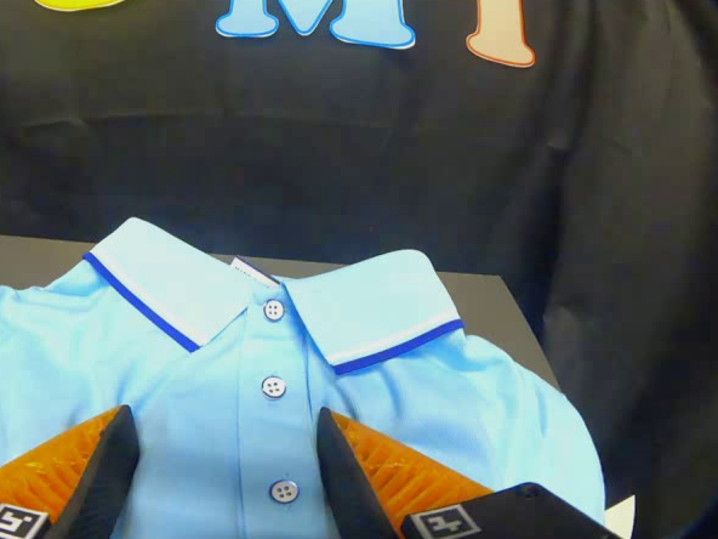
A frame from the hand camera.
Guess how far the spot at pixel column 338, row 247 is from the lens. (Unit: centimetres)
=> 85.7 cm
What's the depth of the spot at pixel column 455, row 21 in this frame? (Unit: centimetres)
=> 57.0 cm
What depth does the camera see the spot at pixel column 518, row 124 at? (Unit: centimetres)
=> 71.7 cm
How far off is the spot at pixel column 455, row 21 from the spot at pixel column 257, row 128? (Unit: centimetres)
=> 46.4 cm
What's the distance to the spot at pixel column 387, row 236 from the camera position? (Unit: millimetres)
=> 852 mm
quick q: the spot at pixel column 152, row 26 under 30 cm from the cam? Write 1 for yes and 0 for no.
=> 0
